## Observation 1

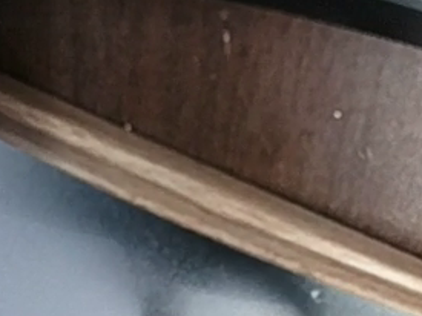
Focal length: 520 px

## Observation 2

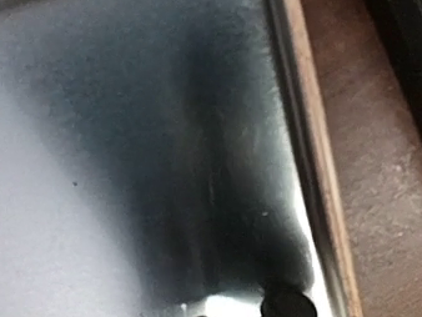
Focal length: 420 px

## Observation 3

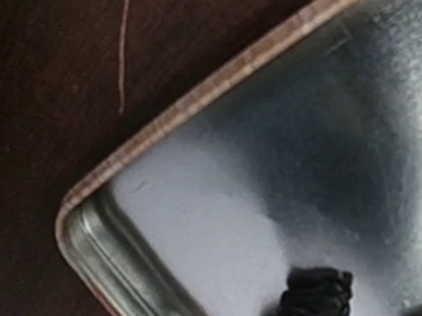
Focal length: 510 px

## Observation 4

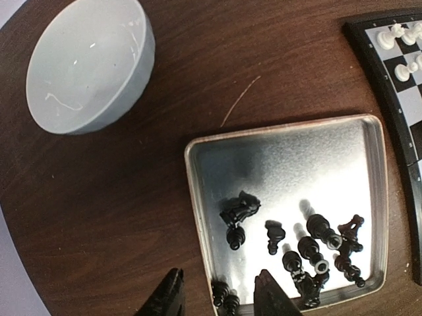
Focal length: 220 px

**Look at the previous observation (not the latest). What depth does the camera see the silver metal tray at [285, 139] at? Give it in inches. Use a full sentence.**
The depth of the silver metal tray at [285, 139] is 4.5 inches.

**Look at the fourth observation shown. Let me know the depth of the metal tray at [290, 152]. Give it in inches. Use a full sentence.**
The photo places the metal tray at [290, 152] at a depth of 6.9 inches.

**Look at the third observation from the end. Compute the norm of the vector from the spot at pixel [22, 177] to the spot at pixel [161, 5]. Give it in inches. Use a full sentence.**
A straight line from the spot at pixel [22, 177] to the spot at pixel [161, 5] would be 2.4 inches long.

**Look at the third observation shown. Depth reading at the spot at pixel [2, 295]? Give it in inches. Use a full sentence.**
The depth of the spot at pixel [2, 295] is 6.2 inches.

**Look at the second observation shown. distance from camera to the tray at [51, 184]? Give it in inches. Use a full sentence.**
In camera coordinates, the tray at [51, 184] has a depth of 4.3 inches.

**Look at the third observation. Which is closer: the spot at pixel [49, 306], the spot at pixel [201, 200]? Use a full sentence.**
Of the spot at pixel [49, 306] and the spot at pixel [201, 200], nearest the camera position is the spot at pixel [201, 200].

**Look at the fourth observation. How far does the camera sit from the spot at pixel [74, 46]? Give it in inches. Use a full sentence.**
The spot at pixel [74, 46] lies at roughly 5.9 inches from the camera.

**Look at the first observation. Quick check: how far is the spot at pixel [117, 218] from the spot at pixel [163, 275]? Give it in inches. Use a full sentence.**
The distance of the spot at pixel [117, 218] from the spot at pixel [163, 275] is about 0.6 inches.

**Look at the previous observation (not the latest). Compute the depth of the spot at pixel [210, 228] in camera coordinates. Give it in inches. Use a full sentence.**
The z-distance from the camera to the spot at pixel [210, 228] is 5.0 inches.

